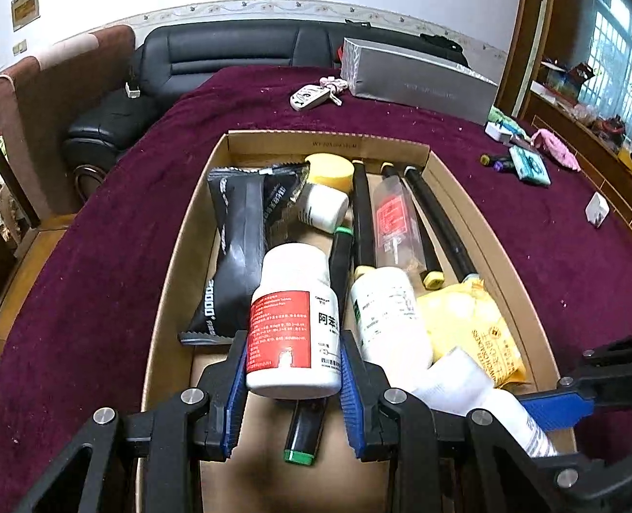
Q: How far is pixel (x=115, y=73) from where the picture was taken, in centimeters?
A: ~101.5 centimeters
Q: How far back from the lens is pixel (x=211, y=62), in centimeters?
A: ~112.8 centimeters
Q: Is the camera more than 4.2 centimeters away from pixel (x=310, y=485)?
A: Yes
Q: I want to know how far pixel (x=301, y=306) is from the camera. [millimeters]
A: ~94 millimeters
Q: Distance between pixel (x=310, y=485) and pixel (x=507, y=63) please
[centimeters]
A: ~196.7 centimeters
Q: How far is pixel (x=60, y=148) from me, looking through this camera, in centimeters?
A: ~80.6 centimeters
